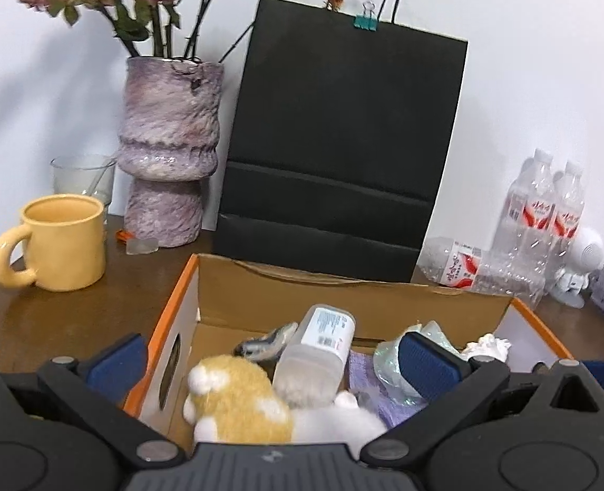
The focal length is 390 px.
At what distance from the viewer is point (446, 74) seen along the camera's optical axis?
0.403 metres

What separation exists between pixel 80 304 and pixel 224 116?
1.020 ft

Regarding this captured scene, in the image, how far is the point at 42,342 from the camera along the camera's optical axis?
0.279 metres

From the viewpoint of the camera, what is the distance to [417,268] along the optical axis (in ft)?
1.875

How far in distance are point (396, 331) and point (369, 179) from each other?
0.180 meters

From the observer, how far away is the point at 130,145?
0.433 m

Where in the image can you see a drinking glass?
(85, 176)

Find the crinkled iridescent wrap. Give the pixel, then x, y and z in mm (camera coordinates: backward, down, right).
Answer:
(388,360), at (-303, 93, 70)

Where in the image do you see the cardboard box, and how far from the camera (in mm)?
(351,295), 356 mm

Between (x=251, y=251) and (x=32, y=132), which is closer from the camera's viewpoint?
(x=251, y=251)

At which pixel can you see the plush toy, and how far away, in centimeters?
(240, 400), 20.9 centimeters

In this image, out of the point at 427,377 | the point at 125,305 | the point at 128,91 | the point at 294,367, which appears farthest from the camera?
the point at 128,91

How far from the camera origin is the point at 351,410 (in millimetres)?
231

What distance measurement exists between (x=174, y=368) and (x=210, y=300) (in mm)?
99

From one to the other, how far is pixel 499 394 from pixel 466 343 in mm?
341

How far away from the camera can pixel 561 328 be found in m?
0.485

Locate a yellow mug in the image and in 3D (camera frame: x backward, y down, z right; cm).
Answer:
(58,242), at (-33.2, -0.2, -23.6)

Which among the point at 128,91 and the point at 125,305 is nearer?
the point at 125,305

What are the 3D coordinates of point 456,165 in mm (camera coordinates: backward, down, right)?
(-561, -120, 237)

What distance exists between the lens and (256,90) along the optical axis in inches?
16.29

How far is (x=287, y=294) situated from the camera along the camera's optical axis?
1.158 feet

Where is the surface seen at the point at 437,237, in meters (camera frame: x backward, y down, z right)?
(-0.554, -0.011, 0.199)
